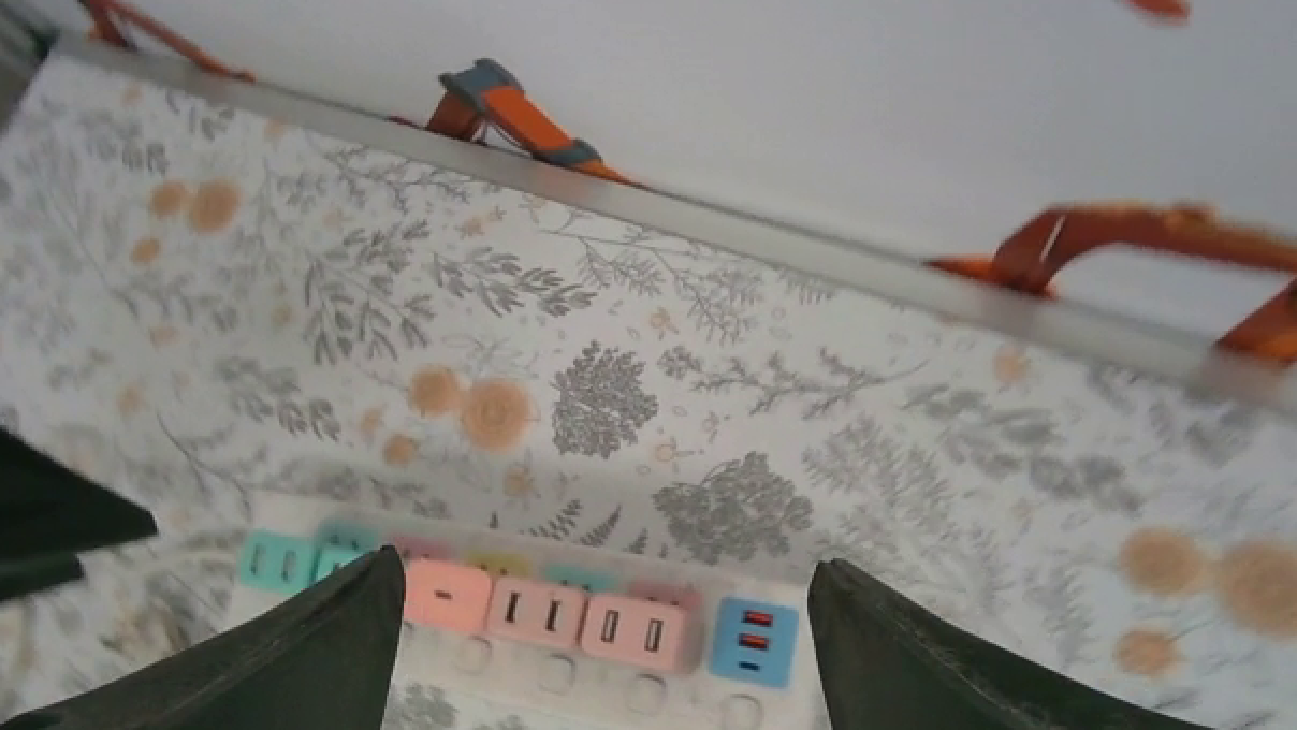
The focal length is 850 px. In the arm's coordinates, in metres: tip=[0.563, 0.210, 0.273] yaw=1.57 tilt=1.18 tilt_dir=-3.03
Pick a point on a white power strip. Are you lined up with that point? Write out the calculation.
White power strip: pixel (754, 724)
Spot straight below the gripper: (753, 663)
Offset right in the picture ≈ -0.001 m
Offset up in the picture ≈ -0.025 m
Picture right, in the arm's axes = (cos(yaw), sin(yaw)) = (cos(1.57), sin(1.57)) = (0.001, 1.000)
Picture up, in the arm's axes = (-sin(yaw), cos(yaw)) = (-1.000, 0.001)
Move = offset right * picture right + offset up * picture up = -0.001 * (0.001, 1.000) + (-0.025) * (-1.000, 0.001) = (0.025, -0.001) m
New position = tip + move = (0.563, 0.210) + (0.025, -0.001) = (0.588, 0.209) m
Distance to move = sqrt(0.025^2 + (-0.001)^2) = 0.025 m
Lined up (within 0.02 m)? 0.025 >= 0.02, so no
